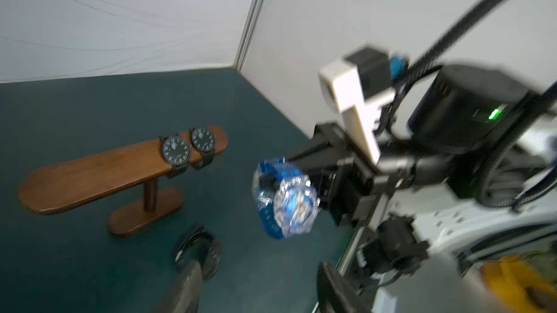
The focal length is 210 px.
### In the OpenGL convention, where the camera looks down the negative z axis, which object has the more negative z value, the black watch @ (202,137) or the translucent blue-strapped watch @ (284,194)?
The black watch.

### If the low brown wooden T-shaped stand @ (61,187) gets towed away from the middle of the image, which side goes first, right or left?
Left.

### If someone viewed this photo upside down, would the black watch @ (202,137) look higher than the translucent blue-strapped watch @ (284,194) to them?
No.

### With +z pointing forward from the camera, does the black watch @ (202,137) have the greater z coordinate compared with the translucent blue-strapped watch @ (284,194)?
Yes.

